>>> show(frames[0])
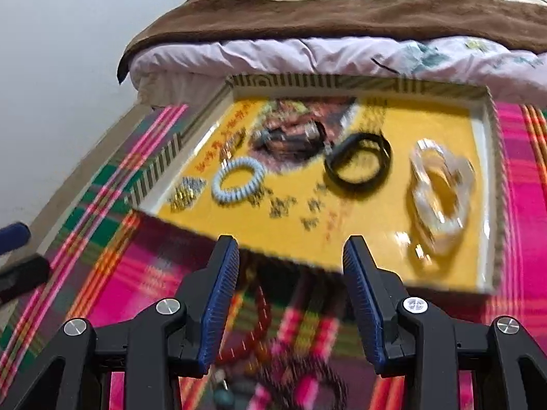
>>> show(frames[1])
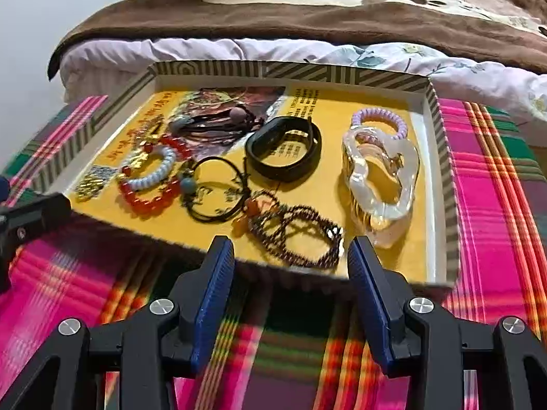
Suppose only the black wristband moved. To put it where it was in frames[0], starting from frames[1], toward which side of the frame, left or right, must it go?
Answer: right
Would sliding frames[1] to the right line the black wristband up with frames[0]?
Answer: yes
